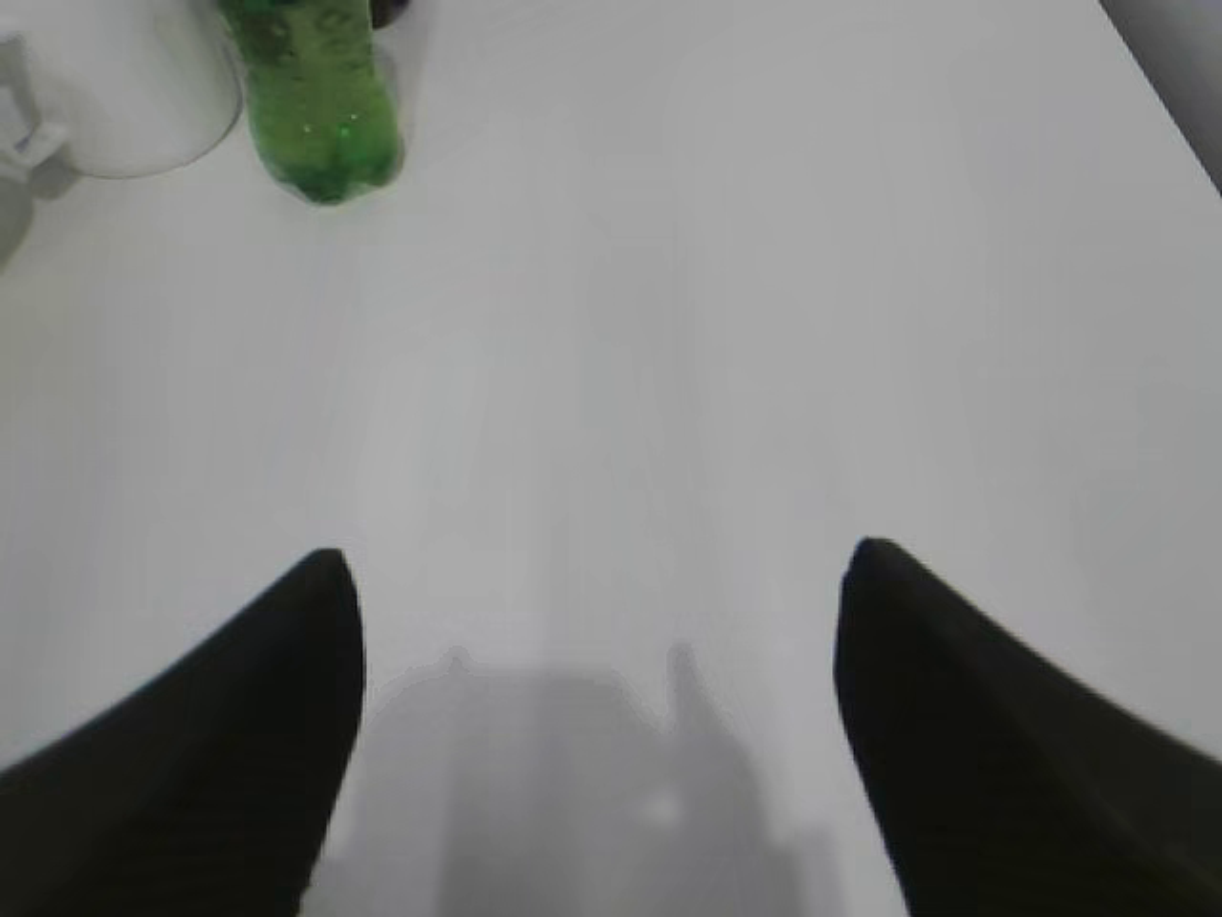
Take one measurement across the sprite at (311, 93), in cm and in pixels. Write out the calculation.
True span ≈ 5.1 cm
Endpoints: (247, 110), (384, 75)
Apparent span = √((384 − 247)² + (110 − 75)²) = 141 px
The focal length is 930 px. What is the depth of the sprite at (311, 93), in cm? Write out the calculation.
Distance from the camera = focal length × true span ÷ apparent span = 930 × 5.1 ÷ 141 = 33.6 cm
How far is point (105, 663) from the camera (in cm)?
27.2
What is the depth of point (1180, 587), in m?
0.284
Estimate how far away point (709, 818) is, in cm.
25.0
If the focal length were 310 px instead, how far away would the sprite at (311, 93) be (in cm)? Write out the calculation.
Distance from the camera = focal length × true span ÷ apparent span = 310 × 5.1 ÷ 141 = 11.2 cm
